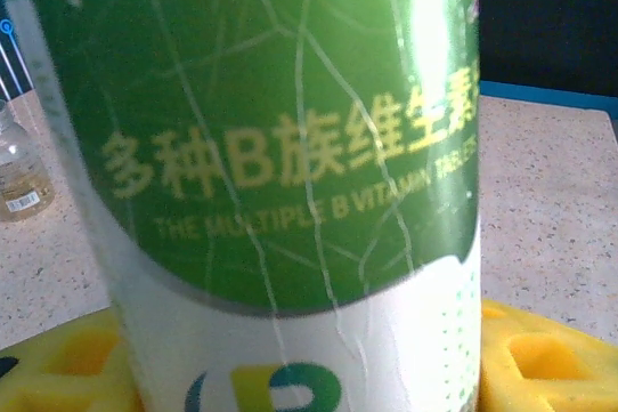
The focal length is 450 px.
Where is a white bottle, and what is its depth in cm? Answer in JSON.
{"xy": [287, 108], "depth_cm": 4.3}
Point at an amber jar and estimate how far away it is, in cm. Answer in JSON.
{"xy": [0, 160], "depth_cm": 34.8}
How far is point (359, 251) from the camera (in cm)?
4.7
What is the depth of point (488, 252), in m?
0.325
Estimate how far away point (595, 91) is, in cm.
54.0
